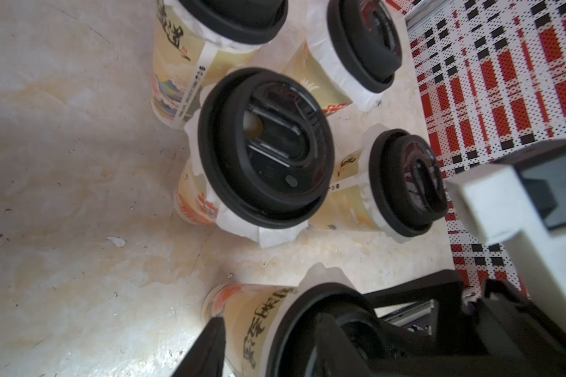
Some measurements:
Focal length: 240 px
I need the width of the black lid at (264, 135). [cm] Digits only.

7.9

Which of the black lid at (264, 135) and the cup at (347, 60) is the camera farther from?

cup

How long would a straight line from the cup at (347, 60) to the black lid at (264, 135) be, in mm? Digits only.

115

